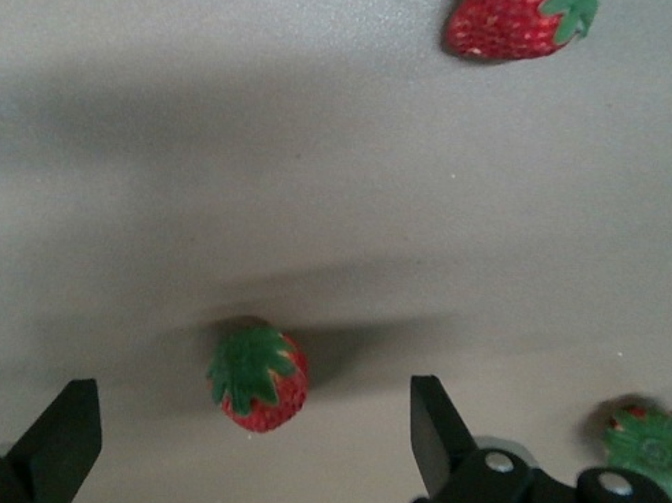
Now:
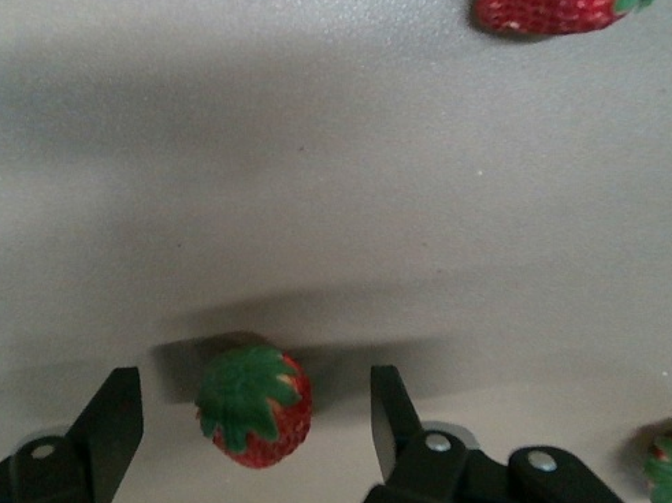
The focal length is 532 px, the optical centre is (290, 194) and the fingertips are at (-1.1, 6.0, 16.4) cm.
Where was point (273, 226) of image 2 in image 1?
[274, 221]
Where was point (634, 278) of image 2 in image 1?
[590, 268]
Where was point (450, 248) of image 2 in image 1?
[429, 241]
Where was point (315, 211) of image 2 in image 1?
[310, 209]
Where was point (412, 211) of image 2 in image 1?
[395, 209]
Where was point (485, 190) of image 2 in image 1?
[457, 191]
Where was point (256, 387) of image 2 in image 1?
[259, 360]
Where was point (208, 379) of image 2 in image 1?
[218, 353]
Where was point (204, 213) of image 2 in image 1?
[214, 211]
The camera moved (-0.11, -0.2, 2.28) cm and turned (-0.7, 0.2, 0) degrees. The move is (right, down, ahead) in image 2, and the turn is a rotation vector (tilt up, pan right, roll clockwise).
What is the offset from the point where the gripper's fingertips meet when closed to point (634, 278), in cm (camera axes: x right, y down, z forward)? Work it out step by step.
Match in image 1: (590, 268)
Lens distortion: small
Corrected for the turn = (590, 268) rotated by (0.7, -0.2, 0) degrees = (587, 261)
Parallax in x = 587 - 634 = -47 px
Pixels from centre = 587 - 290 = 297 px
Depth = (focal length · move right - pixels from centre · move ahead) / parallax = (532 · (-0.11) - 297 · 2.28) / (-47) = (-58.52 - 677.16) / (-47) = -735.68 / (-47) = 15.7 cm
Right of the camera = (x - centre x) · depth / focal length = (634 - 290) · 15.7 / 532 = 10.2 cm
Down from the camera = (y - centre y) · depth / focal length = (278 - 194) · 15.7 / 532 = 2.5 cm
From the fingertips = (right, down, depth) - fingertips = (10.2, 2.5, 15.7) - (-1.1, 6.0, 16.4) = (11.3, -3.5, -0.7) cm
Would the fingertips close on that exact spot? no
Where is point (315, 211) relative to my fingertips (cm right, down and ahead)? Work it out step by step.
Match in image 1: (310, 209)
Lens distortion: small
Corrected for the turn = (310, 209) rotated by (0.7, -0.2, 0) degrees = (308, 202)
Parallax in y = 202 - 211 = -9 px, too small to triangulate
Estimated depth ≈ 14.5 cm
Right of the camera = (x - centre x) · depth / focal length = (315 - 290) · 14.5 / 532 = 0.7 cm
Down from the camera = (y - centre y) · depth / focal length = (211 - 194) · 14.5 / 532 = 0.5 cm
From the fingertips = (right, down, depth) - fingertips = (0.7, 0.5, 14.5) - (-1.1, 6.0, 16.4) = (1.8, -5.5, -1.9) cm
Would the fingertips close on that exact spot? no
